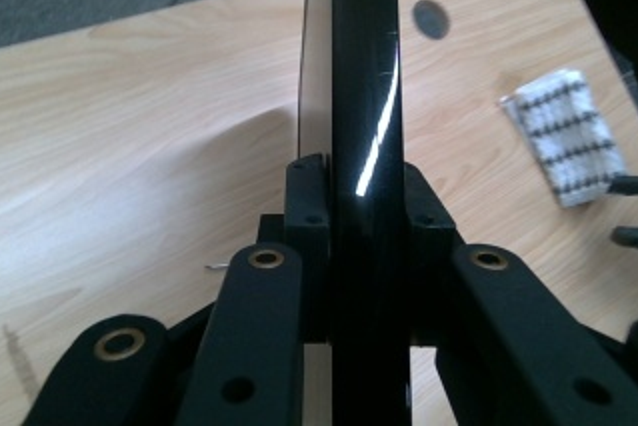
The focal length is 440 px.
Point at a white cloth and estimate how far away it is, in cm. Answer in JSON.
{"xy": [561, 123], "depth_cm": 46.5}
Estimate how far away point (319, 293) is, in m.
0.08
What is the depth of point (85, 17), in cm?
99.0
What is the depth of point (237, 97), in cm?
39.0
